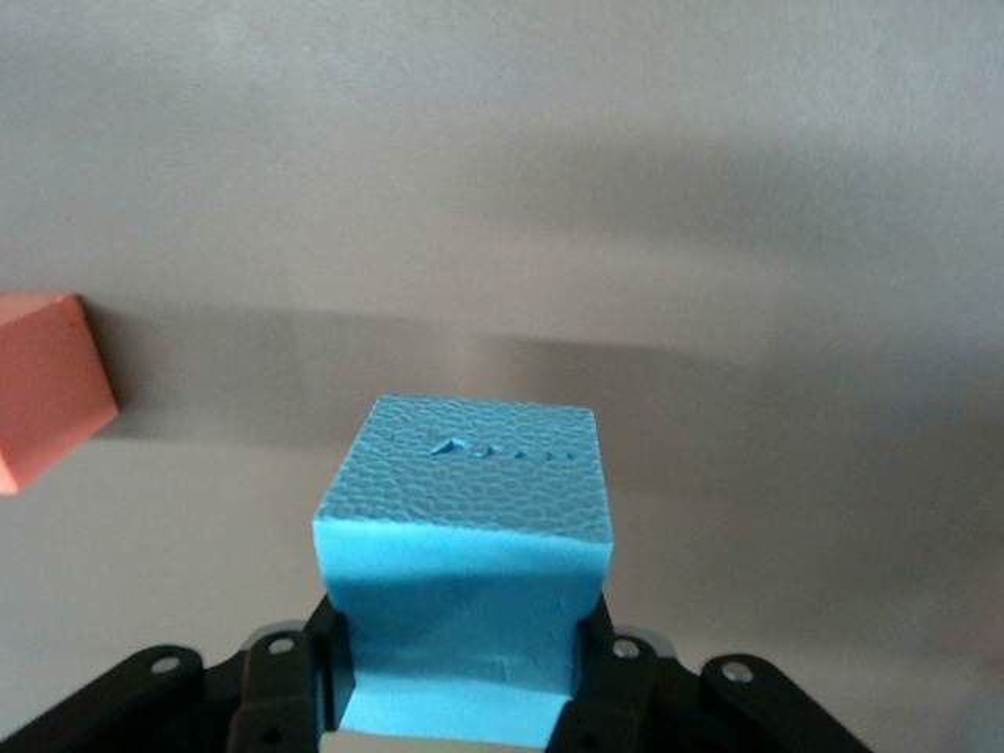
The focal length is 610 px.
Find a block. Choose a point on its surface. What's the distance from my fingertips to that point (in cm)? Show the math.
Where the fingertips would meet: at (468, 613), depth: about 16.4 cm
Block: at (465, 534), depth: about 12.0 cm
Forward = object depth - fingertip depth = 12.0 - 16.4 = -4.4 cm
Right of the fingertips: about 0.2 cm
Down from the fingertips: about -3.3 cm
Distance = sqrt(forward^2 + right^2 + down^2) = sqrt((-4.4)^2 + 0.2^2 + (-3.3)^2) = 5.5 cm
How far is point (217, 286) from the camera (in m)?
0.25
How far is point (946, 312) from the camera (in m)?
0.25
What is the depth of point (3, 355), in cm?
22.1
